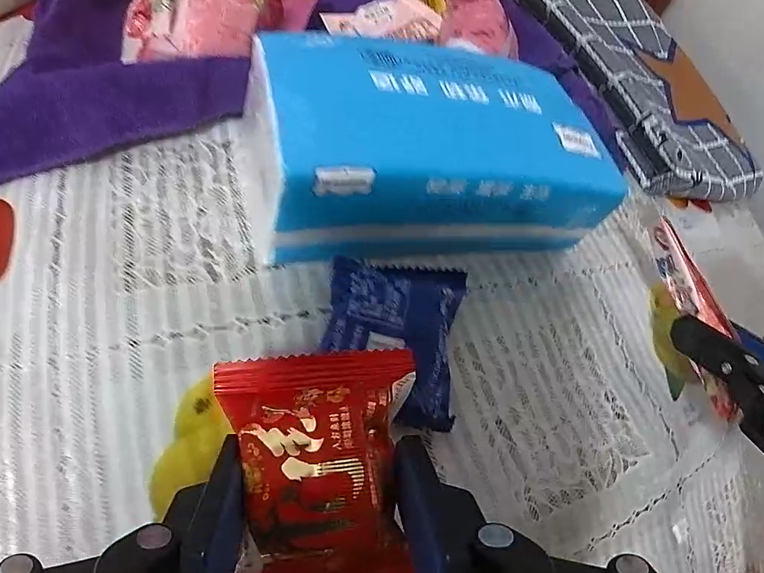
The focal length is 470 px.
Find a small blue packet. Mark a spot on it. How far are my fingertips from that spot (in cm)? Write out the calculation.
Where the fingertips would meet: pixel (320, 450), depth: about 13.1 cm
Small blue packet: pixel (383, 307), depth: about 15.7 cm
Forward = object depth - fingertip depth = 15.7 - 13.1 = 2.6 cm
Right of the fingertips: about 2.1 cm
Down from the fingertips: about -4.2 cm
Total distance = sqrt(forward^2 + right^2 + down^2) = sqrt(2.6^2 + 2.1^2 + (-4.2)^2) = 5.4 cm
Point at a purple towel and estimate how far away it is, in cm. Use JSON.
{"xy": [71, 105], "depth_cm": 16.4}
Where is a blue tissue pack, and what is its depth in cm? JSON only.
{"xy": [378, 146], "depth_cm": 13.9}
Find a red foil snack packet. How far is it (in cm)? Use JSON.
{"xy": [312, 420], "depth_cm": 10.8}
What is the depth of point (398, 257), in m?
0.191
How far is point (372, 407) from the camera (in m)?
0.112
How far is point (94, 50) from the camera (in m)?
0.200
